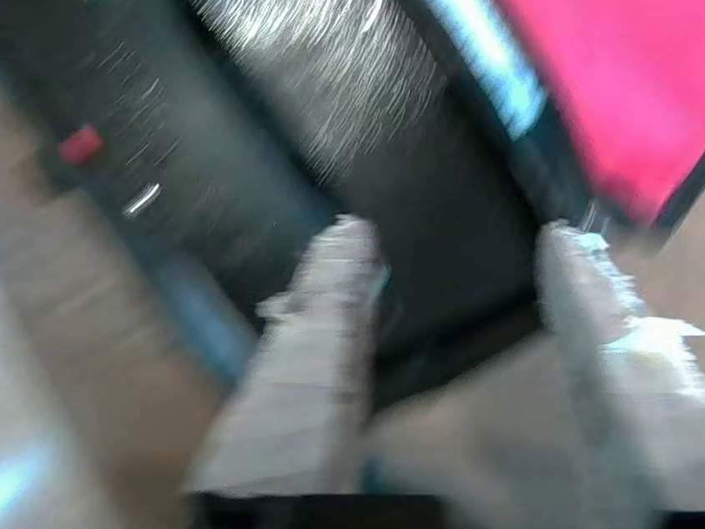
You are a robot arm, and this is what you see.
Estimate the distance from the camera to the point at (498, 512). Don't use digits.

fifty centimetres

Tell me if the point at (42, 419) is beyond 30 centimetres from the camera.

yes

Need depth of the point at (660, 297) from the camera. Don't use digits.

thirty-five centimetres

Checking: how far is the point at (538, 408) from my camera right now? Don't use digits.

forty-three centimetres

What distance is the point at (388, 445) from the camera at? Don't use digits.

fifty-one centimetres

What's the range from the camera to the point at (464, 450)? Don't use digits.

forty-eight centimetres

What's the depth to the point at (42, 192)? Don't use digits.

fifty-three centimetres

